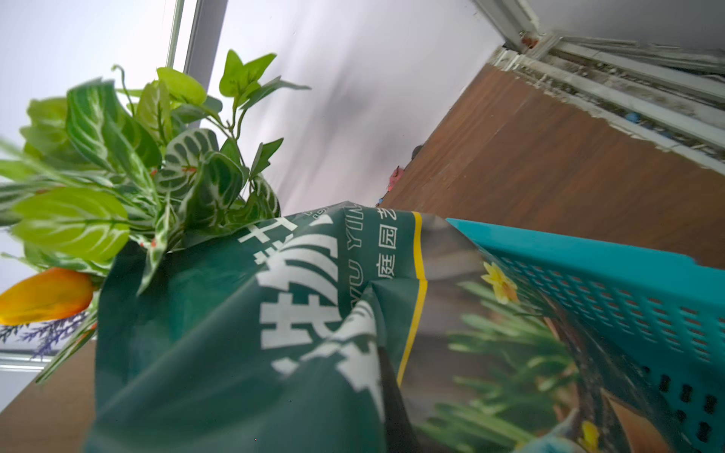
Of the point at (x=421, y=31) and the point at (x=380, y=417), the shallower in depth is the point at (x=380, y=417).
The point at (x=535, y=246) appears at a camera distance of 16.9 cm.
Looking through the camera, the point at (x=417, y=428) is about 8.0 cm away.
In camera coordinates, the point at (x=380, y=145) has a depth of 46.8 cm.
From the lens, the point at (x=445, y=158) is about 40.2 cm away.
